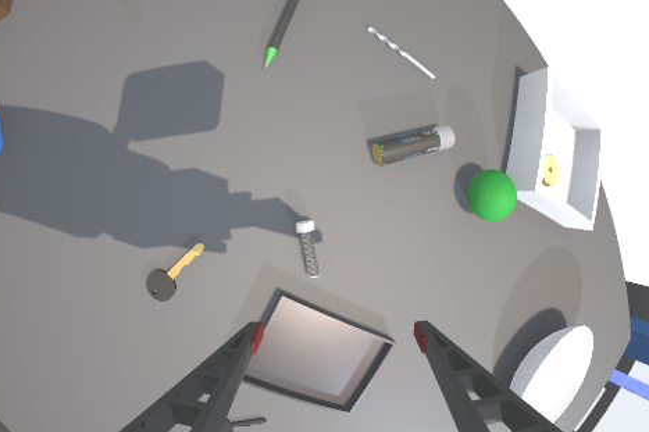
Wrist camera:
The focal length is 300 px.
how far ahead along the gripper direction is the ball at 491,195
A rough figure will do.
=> The ball at 491,195 is 9 centimeters ahead.
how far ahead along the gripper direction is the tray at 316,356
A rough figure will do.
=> The tray at 316,356 is 8 centimeters ahead.
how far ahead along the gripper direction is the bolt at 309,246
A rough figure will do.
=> The bolt at 309,246 is 8 centimeters ahead.
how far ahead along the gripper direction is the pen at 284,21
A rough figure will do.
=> The pen at 284,21 is 9 centimeters ahead.
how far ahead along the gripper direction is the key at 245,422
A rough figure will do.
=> The key at 245,422 is 6 centimeters ahead.
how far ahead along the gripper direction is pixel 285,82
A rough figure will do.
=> Pixel 285,82 is 10 centimeters ahead.
